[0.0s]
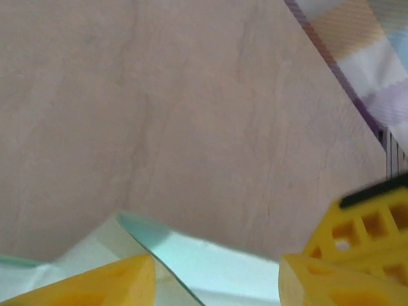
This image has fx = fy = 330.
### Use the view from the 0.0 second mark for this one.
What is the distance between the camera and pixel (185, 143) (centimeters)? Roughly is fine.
25 centimeters

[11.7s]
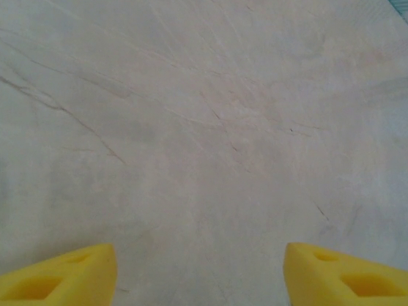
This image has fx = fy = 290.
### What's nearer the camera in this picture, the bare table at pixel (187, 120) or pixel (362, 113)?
the bare table at pixel (187, 120)

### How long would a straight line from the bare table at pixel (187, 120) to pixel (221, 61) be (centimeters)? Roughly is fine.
4 centimeters

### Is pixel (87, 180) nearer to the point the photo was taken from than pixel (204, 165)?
yes

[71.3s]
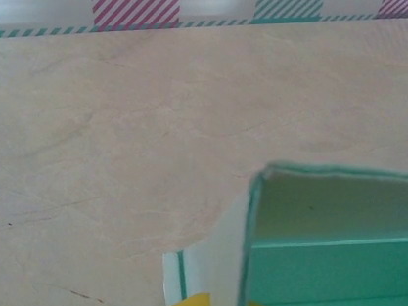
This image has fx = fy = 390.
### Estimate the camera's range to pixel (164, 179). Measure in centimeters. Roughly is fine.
25 centimeters

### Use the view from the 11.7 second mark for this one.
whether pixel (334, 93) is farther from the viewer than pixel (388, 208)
no

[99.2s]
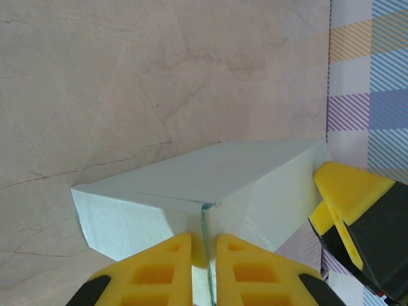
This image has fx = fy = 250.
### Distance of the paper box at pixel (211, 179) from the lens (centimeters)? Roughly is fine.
12 centimeters

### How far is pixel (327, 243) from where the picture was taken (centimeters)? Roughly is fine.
21 centimeters

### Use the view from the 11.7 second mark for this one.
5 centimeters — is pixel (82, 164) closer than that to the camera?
no

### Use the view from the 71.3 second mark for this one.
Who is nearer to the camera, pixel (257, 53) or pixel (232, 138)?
pixel (232, 138)

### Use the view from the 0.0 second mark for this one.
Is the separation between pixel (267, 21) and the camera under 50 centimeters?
yes

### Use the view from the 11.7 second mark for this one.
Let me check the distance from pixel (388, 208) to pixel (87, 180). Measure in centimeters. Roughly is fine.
29 centimeters

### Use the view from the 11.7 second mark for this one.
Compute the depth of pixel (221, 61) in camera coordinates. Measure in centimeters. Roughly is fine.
15 centimeters

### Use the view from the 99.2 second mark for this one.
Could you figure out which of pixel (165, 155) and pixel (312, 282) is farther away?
pixel (165, 155)

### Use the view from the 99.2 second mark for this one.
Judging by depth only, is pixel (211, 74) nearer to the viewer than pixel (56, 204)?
no

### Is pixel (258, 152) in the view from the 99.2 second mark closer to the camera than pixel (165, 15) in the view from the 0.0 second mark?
yes

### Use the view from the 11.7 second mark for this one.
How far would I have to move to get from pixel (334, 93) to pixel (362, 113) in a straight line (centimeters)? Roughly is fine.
5 centimeters

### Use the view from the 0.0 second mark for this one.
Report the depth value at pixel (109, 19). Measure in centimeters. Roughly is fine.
24 centimeters

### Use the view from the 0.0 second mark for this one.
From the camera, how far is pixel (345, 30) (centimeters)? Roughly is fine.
53 centimeters

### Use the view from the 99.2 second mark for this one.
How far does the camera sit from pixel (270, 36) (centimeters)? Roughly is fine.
32 centimeters

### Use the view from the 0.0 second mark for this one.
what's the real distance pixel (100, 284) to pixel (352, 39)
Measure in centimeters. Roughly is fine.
58 centimeters

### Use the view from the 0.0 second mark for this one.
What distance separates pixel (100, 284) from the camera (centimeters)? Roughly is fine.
7 centimeters

